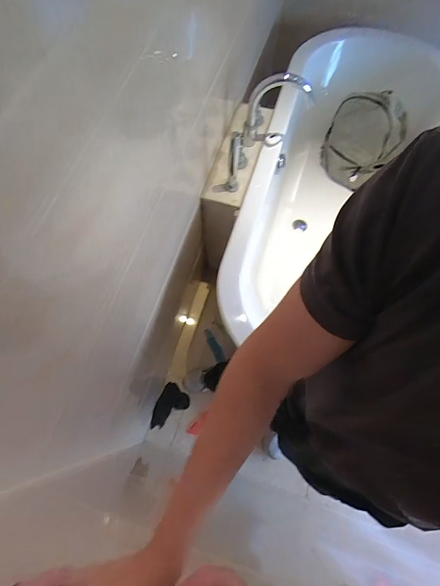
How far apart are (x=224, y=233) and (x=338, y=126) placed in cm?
67.6

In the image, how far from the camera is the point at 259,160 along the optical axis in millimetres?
1145

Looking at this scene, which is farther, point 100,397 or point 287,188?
point 287,188

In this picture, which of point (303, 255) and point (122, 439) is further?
point (303, 255)

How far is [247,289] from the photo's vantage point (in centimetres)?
132.1

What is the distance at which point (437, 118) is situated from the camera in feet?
4.508

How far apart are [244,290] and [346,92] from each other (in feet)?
3.220

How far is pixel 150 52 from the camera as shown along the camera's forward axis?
3.185 ft

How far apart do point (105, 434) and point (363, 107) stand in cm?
167.2

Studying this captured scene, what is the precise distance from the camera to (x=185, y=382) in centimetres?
136.7

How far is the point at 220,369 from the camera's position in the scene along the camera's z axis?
1301 millimetres

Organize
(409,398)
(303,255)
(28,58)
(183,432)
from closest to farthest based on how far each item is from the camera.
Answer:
(409,398) < (28,58) < (183,432) < (303,255)

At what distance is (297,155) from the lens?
155.4 cm

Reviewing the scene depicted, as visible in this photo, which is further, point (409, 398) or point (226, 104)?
point (226, 104)

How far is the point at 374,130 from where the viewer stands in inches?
53.13

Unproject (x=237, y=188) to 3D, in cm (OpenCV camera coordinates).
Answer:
(6.2, -36.5, 109.6)

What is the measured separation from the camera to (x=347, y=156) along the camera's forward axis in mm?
1409

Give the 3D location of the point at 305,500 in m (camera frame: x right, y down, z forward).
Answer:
(0.323, 0.786, 1.193)

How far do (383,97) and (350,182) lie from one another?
0.340m

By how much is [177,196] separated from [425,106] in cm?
114.8

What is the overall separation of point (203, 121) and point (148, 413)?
1.169 meters

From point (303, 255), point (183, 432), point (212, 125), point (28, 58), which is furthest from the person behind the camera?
point (303, 255)

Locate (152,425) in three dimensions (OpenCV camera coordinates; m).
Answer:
(-0.284, 0.561, 1.333)
